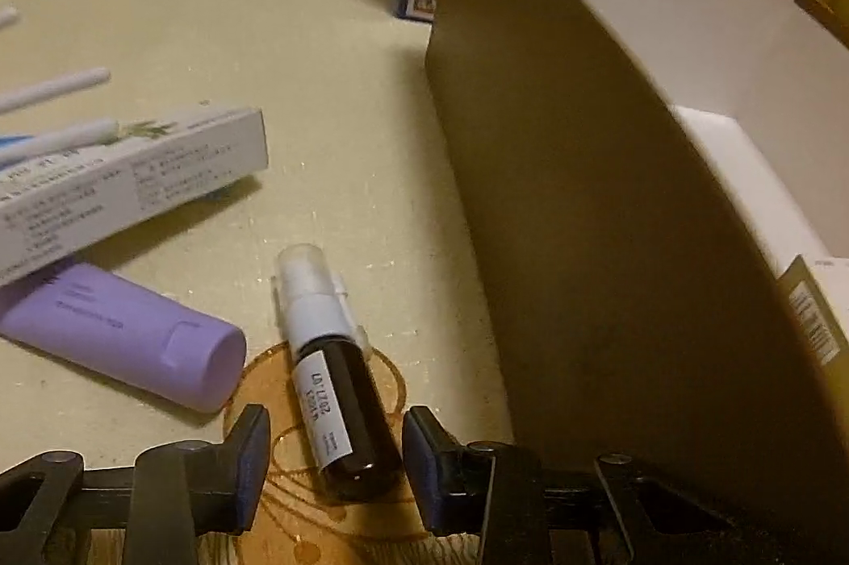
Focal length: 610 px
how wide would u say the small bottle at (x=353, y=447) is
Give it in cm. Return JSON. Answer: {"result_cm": 2.3}
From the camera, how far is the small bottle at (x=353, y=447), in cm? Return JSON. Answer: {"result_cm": 15.9}
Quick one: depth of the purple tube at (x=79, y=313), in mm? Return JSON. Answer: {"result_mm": 183}
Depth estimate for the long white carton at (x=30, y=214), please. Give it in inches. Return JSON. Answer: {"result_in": 7.1}
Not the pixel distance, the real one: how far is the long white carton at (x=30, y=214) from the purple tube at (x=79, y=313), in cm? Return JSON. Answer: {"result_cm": 3.7}
